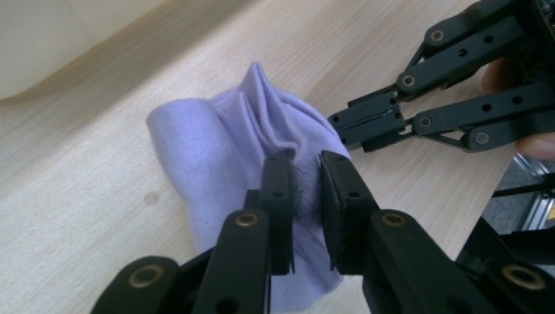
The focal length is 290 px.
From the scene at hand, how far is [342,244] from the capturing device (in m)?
0.077

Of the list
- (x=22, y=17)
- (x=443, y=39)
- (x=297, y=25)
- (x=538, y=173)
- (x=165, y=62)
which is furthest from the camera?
(x=538, y=173)

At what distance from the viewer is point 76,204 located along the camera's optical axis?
12.0 centimetres

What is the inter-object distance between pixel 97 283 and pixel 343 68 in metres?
0.166

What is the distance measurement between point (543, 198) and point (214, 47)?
1216 mm

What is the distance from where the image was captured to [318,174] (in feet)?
0.330

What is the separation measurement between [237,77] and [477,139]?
0.366ft

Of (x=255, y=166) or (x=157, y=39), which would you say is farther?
(x=157, y=39)

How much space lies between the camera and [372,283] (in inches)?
2.79

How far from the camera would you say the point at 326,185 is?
3.57 inches

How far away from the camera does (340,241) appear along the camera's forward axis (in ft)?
0.253

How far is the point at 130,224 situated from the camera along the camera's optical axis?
4.91 inches

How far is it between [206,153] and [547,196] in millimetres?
1241

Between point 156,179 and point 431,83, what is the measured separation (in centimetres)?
12.8

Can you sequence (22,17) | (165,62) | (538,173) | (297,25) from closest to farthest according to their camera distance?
(22,17) → (165,62) → (297,25) → (538,173)

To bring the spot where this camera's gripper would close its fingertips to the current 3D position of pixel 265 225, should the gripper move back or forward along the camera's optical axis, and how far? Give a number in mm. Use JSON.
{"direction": "back", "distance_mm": 47}

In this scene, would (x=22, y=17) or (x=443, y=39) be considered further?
(x=443, y=39)

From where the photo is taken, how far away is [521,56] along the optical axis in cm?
10.5

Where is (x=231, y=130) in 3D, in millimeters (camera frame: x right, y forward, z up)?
(-17, 101, 10)

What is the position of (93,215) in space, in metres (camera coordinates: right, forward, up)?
(-0.079, 0.121, -0.025)

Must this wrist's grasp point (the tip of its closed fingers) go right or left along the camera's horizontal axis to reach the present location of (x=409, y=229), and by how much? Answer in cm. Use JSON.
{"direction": "right", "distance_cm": 2.1}

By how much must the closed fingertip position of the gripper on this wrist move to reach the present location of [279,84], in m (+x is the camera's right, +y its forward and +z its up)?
(-0.009, 0.044, 0.048)

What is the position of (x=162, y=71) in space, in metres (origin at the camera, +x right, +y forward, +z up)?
(-0.056, 0.139, 0.042)

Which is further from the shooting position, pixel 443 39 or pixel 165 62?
pixel 165 62

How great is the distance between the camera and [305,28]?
16.8cm

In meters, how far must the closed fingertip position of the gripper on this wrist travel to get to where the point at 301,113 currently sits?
0.025

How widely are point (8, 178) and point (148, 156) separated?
0.173 ft
